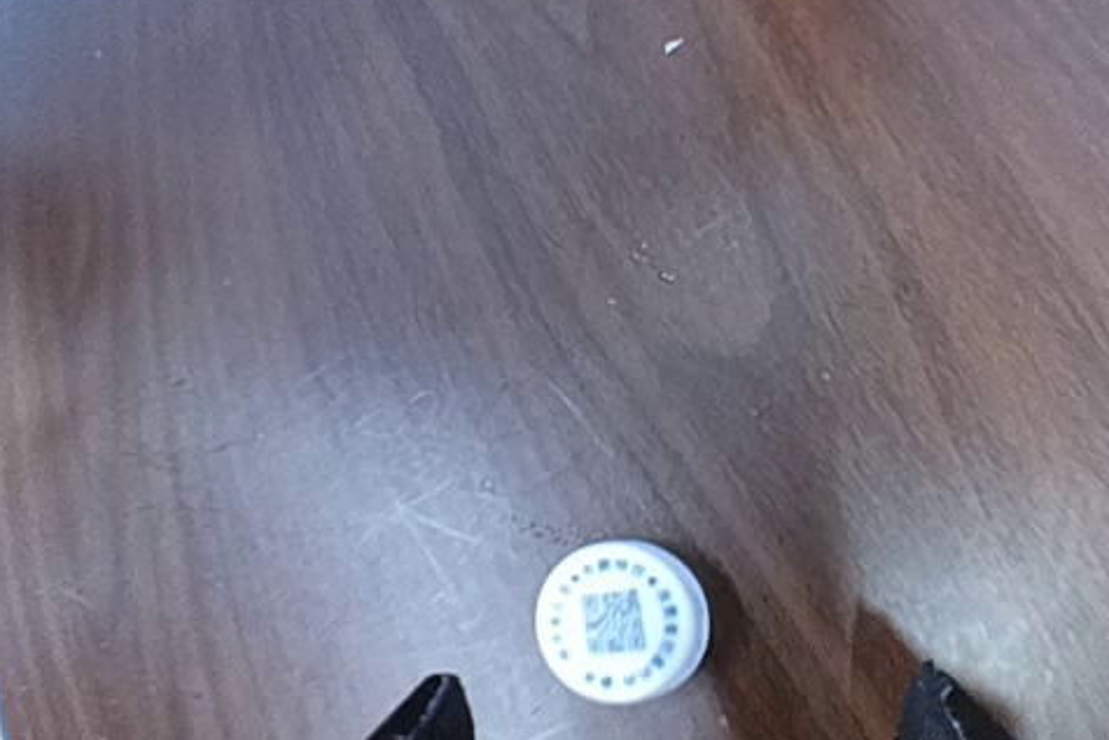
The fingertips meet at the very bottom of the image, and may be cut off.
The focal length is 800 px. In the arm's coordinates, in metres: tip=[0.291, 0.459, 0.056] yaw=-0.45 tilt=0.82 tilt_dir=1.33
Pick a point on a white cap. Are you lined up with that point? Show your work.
White cap: at (622, 608)
Spot straight below the gripper: (739, 687)
Gap right in the picture ~ -0.018 m
Gap up in the picture ~ 0.015 m
Picture right, in the arm's axes = (cos(yaw), sin(yaw)) = (cos(-0.45), sin(-0.45)) = (0.900, -0.435)
Picture up, in the arm's axes = (-sin(yaw), cos(yaw)) = (0.435, 0.900)
Move = gap right * picture right + gap up * picture up = -0.018 * (0.900, -0.435) + 0.015 * (0.435, 0.900) = (-0.010, 0.021) m
Goal = tip + move = (0.291, 0.459) + (-0.010, 0.021) = (0.281, 0.480) m
Length of the move = sqrt((-0.010)**2 + 0.021**2) = 0.023 m
Lined up (within 0.02 m)? 0.023 >= 0.02, so no
